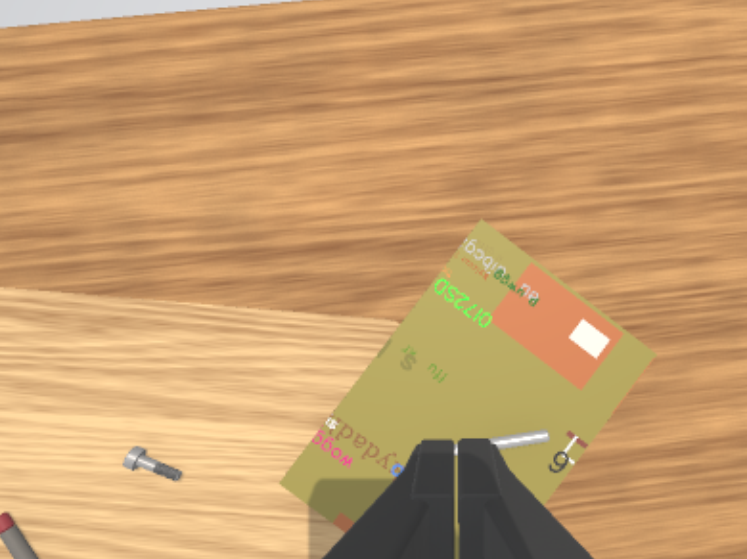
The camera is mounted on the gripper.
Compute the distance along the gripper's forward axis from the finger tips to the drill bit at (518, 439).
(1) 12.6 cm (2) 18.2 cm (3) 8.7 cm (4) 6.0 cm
1
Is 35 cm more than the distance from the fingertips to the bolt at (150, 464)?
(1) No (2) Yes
2
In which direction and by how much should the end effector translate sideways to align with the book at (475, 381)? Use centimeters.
right by 1.1 cm
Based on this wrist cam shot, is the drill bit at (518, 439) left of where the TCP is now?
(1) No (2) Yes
1
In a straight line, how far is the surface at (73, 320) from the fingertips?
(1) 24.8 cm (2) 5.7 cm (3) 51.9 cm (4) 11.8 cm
1
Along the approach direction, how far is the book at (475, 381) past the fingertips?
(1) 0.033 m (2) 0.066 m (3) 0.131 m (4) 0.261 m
3
